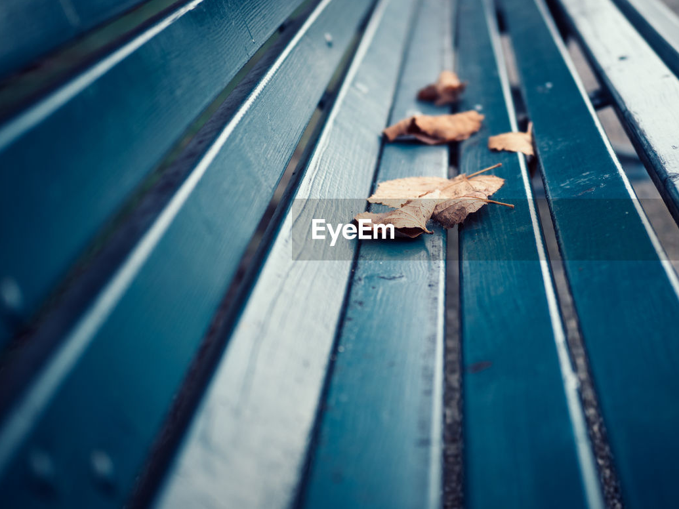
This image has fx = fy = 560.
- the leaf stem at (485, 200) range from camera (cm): 38.3
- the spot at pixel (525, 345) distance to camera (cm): 28.9
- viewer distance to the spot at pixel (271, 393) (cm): 26.6
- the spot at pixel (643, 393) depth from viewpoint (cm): 26.1
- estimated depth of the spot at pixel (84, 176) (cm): 24.1
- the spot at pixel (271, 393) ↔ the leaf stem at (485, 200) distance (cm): 19.2
